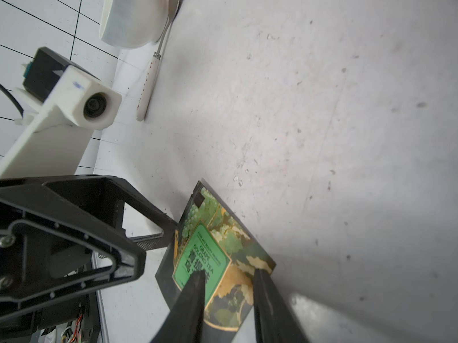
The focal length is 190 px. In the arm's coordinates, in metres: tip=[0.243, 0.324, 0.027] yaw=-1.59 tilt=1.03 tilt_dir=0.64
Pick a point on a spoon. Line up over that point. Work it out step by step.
Spoon: pixel (148, 86)
Going straight down, the gripper lands at: (245, 277)
Error right in the picture ≈ -0.156 m
Error up in the picture ≈ 0.194 m
Picture right, in the arm's axes = (cos(yaw), sin(yaw)) = (cos(-1.59), sin(-1.59)) = (-0.019, -1.000)
Picture up, in the arm's axes = (-sin(yaw), cos(yaw)) = (1.000, -0.019)
Move = error right · picture right + error up · picture up = -0.156 · (-0.019, -1.000) + 0.194 · (1.000, -0.019) = (0.197, 0.152) m
Target = tip + move = (0.243, 0.324) + (0.197, 0.152) = (0.440, 0.476) m
Distance to move = √(0.197² + 0.152²) = 0.249 m
Lined up to begin with (within 0.02 m)? 0.249 ≥ 0.02, so no
